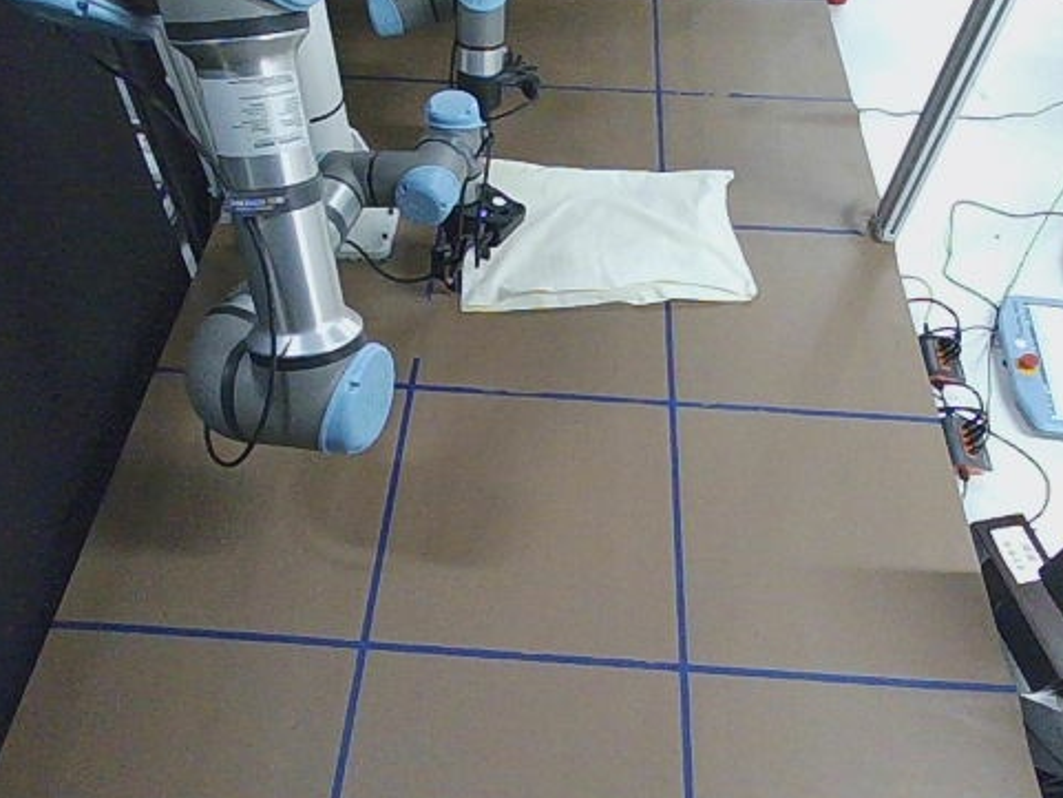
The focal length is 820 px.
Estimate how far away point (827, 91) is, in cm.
170.2
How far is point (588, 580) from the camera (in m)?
1.07
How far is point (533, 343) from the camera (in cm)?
130.1
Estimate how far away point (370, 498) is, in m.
1.14
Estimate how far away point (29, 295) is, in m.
1.01
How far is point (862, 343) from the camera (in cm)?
130.3
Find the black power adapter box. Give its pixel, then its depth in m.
(1042, 644), 1.067 m
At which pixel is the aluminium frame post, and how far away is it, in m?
(984, 32), 1.115 m
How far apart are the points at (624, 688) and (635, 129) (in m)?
1.11
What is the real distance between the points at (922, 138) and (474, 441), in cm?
84.3
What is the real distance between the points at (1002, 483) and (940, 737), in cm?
49.1
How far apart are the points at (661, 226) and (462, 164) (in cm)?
47.0
